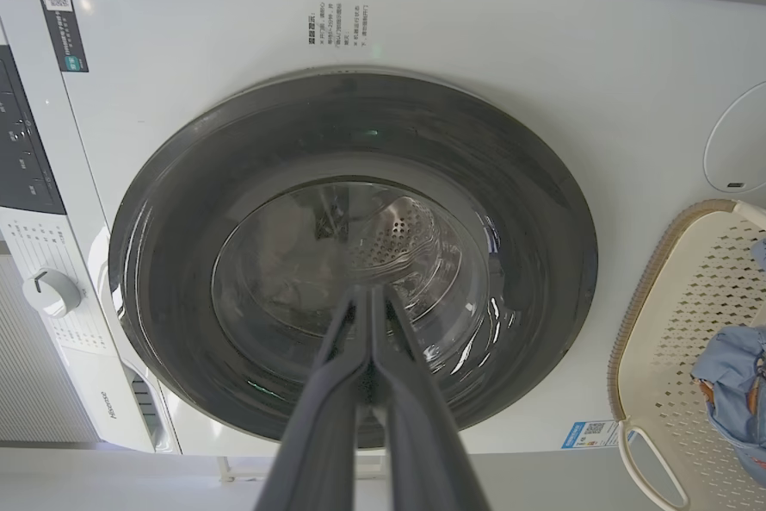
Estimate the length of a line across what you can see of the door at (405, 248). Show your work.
Real size ≈ 41.6 cm
Endpoints: (113, 267), (595, 236)
Apparent size = √((595 - 113)² + (267 - 236)²) = 483 px
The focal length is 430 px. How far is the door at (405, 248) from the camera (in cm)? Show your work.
Depth = focal length × real size / apparent size = 430 × 41.6 / 483 = 37.0 cm
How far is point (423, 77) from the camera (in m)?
0.330
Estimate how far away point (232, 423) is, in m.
0.497
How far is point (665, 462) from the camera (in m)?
0.415
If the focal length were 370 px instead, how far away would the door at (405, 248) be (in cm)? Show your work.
Depth = focal length × real size / apparent size = 370 × 41.6 / 483 = 31.9 cm
